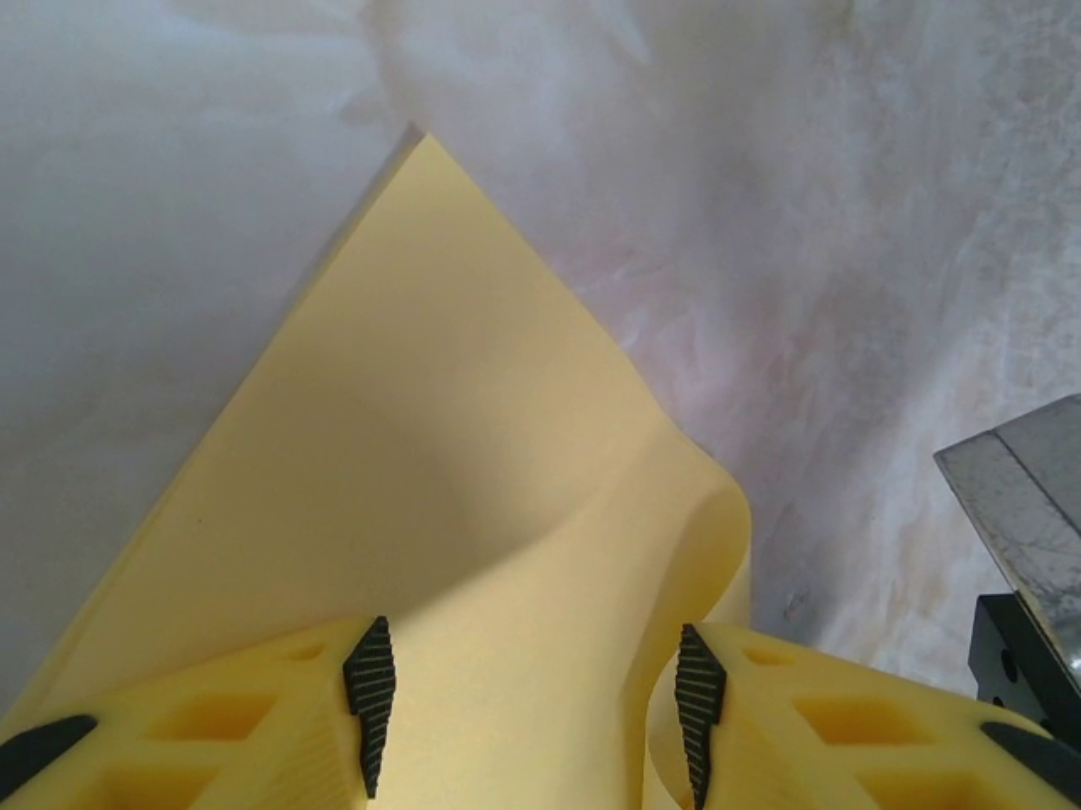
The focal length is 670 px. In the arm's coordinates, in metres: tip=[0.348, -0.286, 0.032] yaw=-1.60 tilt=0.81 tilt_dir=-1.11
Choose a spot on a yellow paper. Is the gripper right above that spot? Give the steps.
Yellow paper: at (441, 456)
Going straight down, the gripper lands at: (462, 615)
Error right in the picture ≈ -0.004 m
Error up in the picture ≈ 0.026 m
Picture right, in the arm's axes = (cos(yaw), sin(yaw)) = (cos(-1.60), sin(-1.60)) = (-0.029, -1.000)
Picture up, in the arm's axes = (-sin(yaw), cos(yaw)) = (1.000, -0.029)
Move = error right · picture right + error up · picture up = -0.004 · (-0.029, -1.000) + 0.026 · (1.000, -0.029) = (0.026, 0.003) m
Target = tip + move = (0.348, -0.286) + (0.026, 0.003) = (0.374, -0.283) m
Distance to move = √(0.026² + 0.003²) = 0.026 m
Lined up (within 0.02 m)? 0.026 ≥ 0.02, so no
